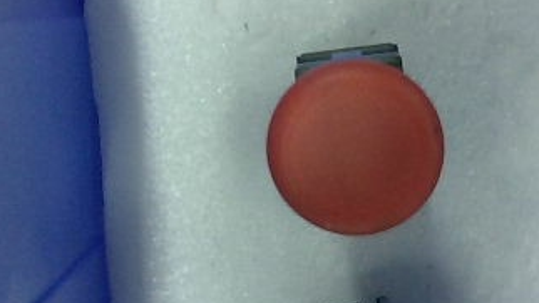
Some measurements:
Would you say the red button is wider than 0.01 m? -> Yes.
Give me the depth of the red button. Round it. -> The depth is 0.16 m.
